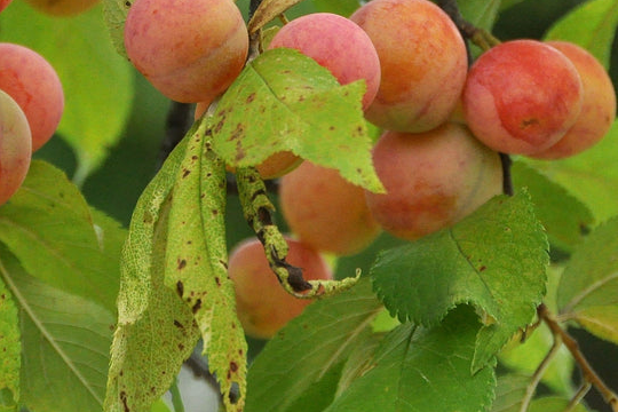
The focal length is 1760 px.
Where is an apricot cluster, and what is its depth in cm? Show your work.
Location: (399, 107)
Edge pixels: (132, 62), (605, 131)
Apparent size = sqrt((605 - 132)**2 + (131 - 62)**2) = 478 px
Physical size ~ 11.2 cm
Depth = focal length * physical size / apparent size = 1760 * 11.2 / 478 = 41.2 cm
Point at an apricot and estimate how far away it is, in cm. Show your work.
Location: (432, 179)
Edge pixels: (366, 204), (497, 153)
Apparent size = sqrt((497 - 366)**2 + (204 - 153)**2) = 141 px
Physical size ~ 3.3 cm
Depth = focal length * physical size / apparent size = 1760 * 3.3 / 141 = 41.2 cm
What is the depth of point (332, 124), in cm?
33.1
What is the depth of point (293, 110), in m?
0.33
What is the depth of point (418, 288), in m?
0.38
